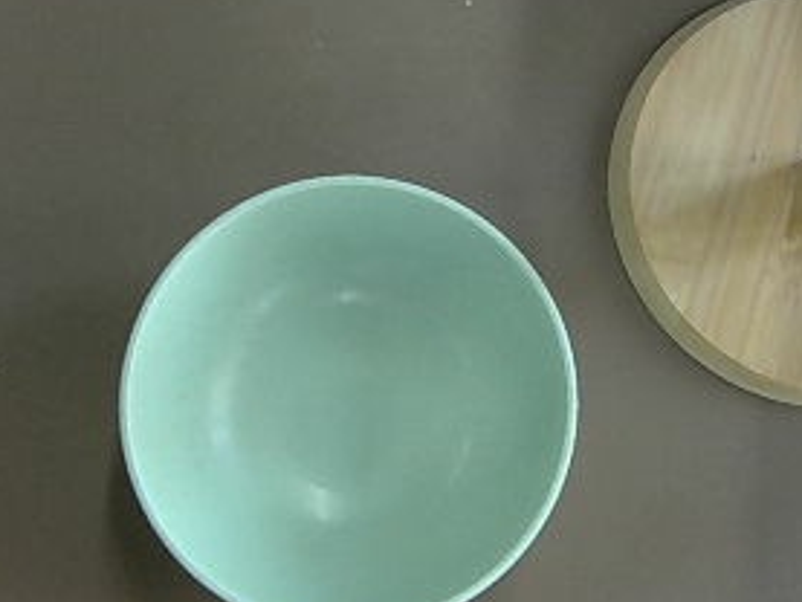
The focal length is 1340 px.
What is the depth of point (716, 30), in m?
0.473
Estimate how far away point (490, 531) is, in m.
0.400
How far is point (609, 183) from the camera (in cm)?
47.0
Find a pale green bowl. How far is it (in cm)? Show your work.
Position in the image: (348, 386)
Edges: (123, 405), (574, 405)
Apparent span = 574 − 123 = 451 px
Real span ≈ 13.3 cm
Depth = focal length × real span ÷ apparent span = 1340 × 13.3 ÷ 451 = 39.5 cm
